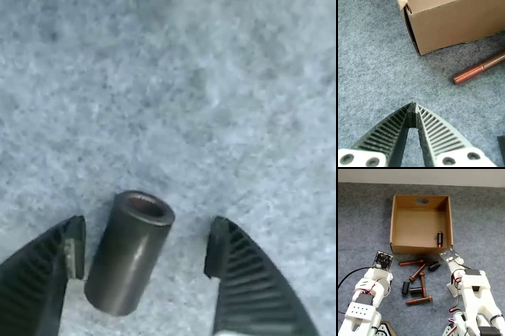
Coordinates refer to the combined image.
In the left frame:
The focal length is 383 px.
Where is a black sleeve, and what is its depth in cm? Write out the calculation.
Location: (129, 254)
Endpoints: (107, 313), (149, 194)
Apparent span = √((149 − 107)² + (313 − 194)²) = 126 px
Physical span ≈ 3.9 cm
Distance from the camera = focal length × physical span / apparent span = 383 × 3.9 / 126 = 11.9 cm
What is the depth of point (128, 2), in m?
0.10
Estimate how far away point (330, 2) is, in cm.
10.0
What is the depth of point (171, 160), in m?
0.11
